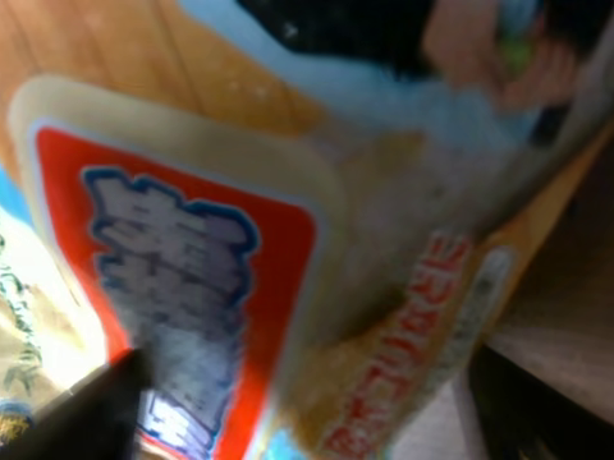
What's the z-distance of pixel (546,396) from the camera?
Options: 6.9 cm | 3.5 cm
6.9 cm
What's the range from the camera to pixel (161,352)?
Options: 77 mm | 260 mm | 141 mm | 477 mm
77 mm
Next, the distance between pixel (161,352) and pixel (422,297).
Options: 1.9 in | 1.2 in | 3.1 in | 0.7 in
1.9 in
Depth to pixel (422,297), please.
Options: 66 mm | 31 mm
66 mm
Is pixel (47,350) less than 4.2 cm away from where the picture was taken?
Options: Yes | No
No
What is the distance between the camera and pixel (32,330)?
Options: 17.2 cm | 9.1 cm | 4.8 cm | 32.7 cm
9.1 cm
